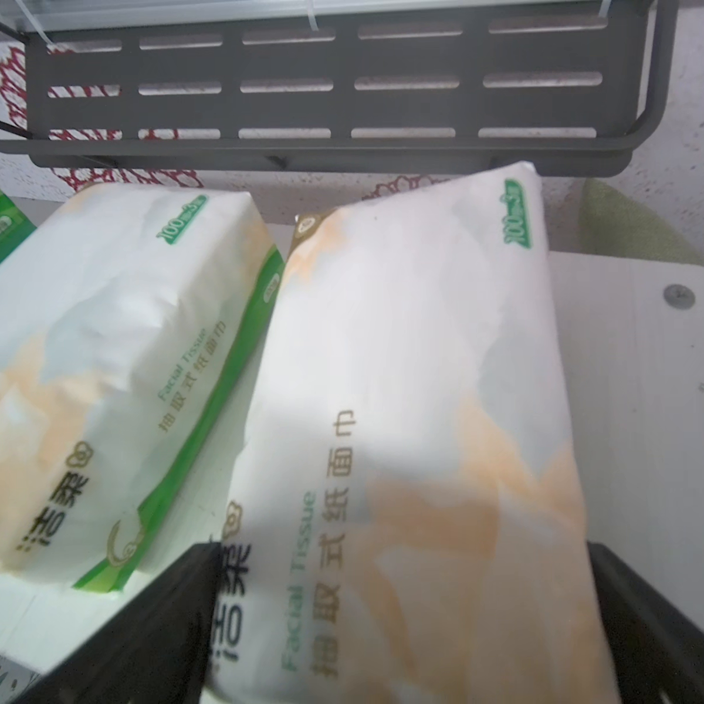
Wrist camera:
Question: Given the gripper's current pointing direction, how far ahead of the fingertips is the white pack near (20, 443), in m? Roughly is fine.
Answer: ~0.02 m

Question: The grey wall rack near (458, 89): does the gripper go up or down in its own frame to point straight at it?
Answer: up

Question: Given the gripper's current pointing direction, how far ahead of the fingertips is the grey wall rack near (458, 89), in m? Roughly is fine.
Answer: ~0.25 m

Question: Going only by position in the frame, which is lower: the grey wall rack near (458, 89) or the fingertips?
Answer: the fingertips

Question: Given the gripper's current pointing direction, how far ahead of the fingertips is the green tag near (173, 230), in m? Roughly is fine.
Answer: ~0.08 m

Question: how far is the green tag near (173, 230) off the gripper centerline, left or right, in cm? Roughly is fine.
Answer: left 8 cm

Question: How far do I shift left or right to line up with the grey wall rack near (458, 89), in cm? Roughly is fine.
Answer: right 4 cm

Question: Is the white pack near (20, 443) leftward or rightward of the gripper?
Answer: left

